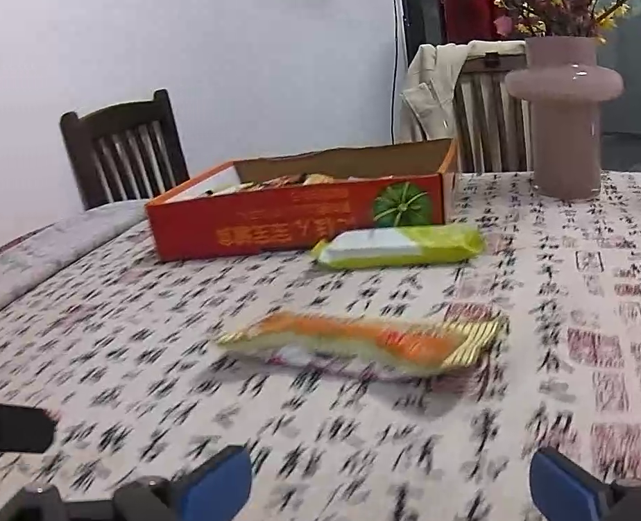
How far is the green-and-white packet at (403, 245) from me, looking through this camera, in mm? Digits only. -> 432
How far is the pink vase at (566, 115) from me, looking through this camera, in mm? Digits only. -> 536
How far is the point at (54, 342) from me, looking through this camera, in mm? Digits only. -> 426
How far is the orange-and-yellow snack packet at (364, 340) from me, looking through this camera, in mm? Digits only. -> 283
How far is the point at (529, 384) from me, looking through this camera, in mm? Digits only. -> 255
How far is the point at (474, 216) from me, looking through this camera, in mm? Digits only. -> 550
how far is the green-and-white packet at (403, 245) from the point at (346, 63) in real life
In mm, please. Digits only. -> 1716
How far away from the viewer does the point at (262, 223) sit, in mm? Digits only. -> 517
